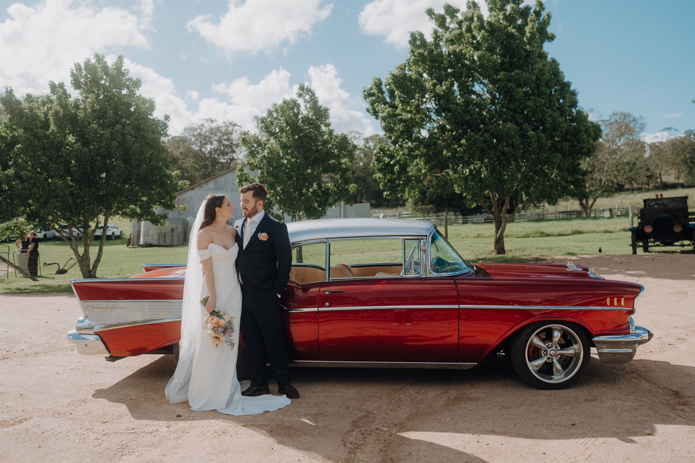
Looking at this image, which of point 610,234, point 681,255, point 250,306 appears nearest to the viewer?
point 250,306

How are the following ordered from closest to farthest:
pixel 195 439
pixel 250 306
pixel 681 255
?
pixel 195 439
pixel 250 306
pixel 681 255

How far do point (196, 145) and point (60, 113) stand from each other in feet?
159

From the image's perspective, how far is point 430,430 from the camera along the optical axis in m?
3.64

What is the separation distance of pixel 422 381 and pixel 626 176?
183 feet

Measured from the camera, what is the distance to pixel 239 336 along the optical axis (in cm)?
464

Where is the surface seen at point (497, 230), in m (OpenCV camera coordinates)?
(5.95, -0.04, 18.48)

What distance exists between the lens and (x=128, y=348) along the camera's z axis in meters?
4.61

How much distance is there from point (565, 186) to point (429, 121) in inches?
215

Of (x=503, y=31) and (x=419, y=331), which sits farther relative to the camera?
(x=503, y=31)

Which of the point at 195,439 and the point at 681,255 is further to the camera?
the point at 681,255

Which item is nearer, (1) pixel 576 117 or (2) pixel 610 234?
(1) pixel 576 117

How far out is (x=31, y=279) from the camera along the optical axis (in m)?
15.6

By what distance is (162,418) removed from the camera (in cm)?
396

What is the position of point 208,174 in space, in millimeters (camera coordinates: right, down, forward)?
(-17403, -7081, 58375)

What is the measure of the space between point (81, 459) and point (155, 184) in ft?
41.3

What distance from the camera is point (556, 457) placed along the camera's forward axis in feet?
10.4

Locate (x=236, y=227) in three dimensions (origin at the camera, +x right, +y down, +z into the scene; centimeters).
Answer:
(-110, -4, 463)

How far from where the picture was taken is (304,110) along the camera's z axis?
1619 centimetres

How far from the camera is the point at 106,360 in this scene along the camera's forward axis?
225 inches

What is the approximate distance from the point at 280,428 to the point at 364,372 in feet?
5.23

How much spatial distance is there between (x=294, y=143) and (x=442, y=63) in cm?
615

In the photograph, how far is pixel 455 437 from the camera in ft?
11.5
